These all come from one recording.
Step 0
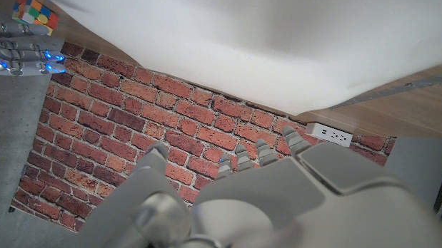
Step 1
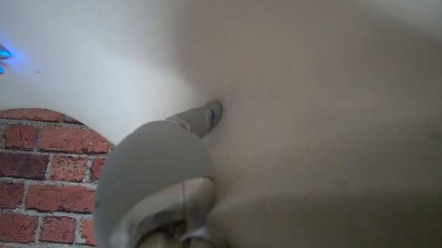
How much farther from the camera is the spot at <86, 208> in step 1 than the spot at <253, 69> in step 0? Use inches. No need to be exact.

3 inches

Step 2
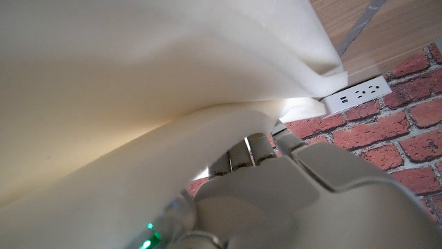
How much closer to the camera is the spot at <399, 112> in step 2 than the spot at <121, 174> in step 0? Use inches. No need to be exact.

13 inches

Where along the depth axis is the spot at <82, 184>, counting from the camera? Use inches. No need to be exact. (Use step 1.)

about 16 inches

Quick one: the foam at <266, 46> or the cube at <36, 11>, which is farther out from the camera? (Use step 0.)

the cube

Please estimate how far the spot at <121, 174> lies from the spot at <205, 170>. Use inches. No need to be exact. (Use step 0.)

about 16 inches

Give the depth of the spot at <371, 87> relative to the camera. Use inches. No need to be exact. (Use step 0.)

about 9 inches

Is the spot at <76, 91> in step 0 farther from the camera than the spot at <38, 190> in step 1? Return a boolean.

true

